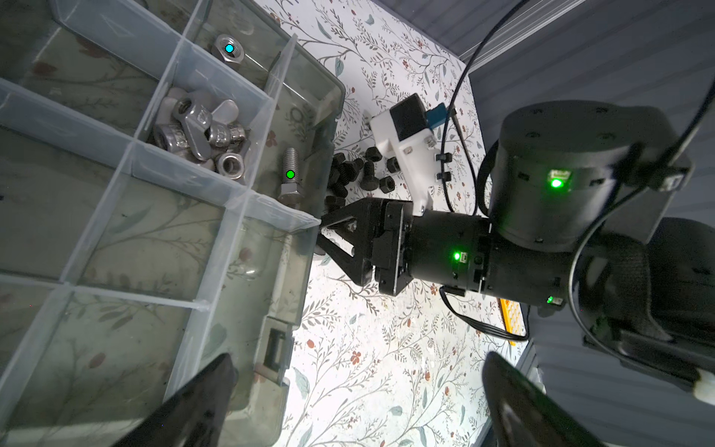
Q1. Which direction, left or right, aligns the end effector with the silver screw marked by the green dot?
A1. left

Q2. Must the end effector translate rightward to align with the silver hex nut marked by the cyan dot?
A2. no

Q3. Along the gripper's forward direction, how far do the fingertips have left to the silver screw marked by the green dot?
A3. 17.5 centimetres

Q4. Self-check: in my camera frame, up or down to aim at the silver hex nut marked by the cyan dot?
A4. up

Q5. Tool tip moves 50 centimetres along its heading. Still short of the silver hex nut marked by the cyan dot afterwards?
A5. no

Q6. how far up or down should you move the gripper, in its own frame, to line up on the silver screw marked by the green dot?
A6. up 1.9 centimetres

